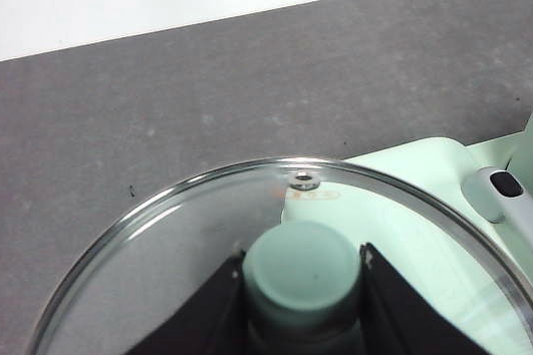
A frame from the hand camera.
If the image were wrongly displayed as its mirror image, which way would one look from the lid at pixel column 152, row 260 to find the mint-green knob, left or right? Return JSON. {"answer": "left"}
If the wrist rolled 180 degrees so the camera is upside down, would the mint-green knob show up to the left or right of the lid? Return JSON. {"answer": "left"}
